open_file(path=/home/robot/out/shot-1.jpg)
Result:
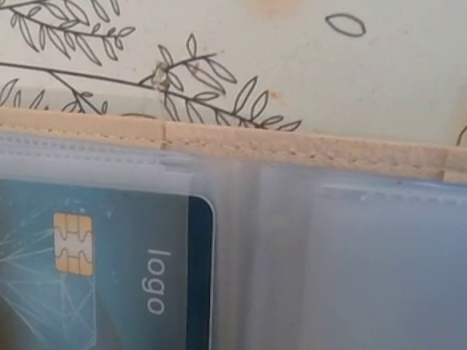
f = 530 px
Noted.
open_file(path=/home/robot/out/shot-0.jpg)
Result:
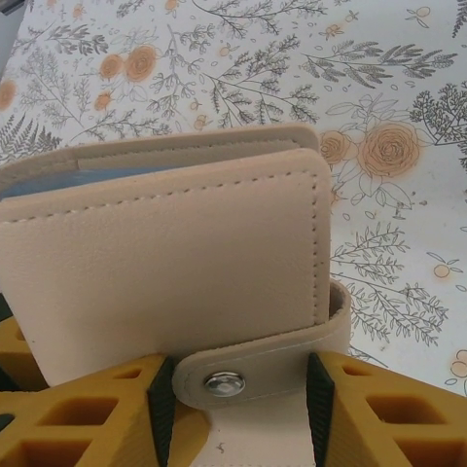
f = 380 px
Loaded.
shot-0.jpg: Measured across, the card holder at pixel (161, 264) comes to 7cm.
